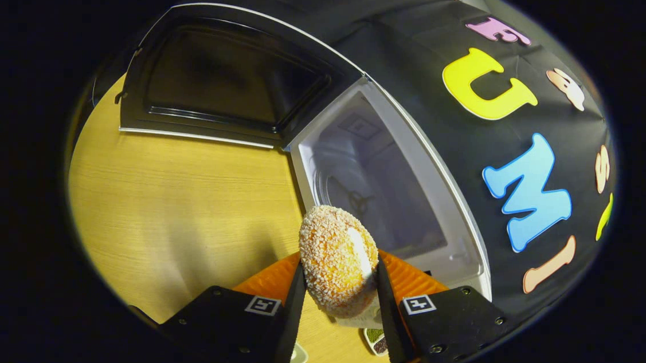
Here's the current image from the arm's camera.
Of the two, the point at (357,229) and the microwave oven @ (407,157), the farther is the microwave oven @ (407,157).
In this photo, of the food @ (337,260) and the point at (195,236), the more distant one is the point at (195,236).
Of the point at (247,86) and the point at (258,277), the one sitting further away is the point at (247,86).
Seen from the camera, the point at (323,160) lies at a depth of 34.4cm.
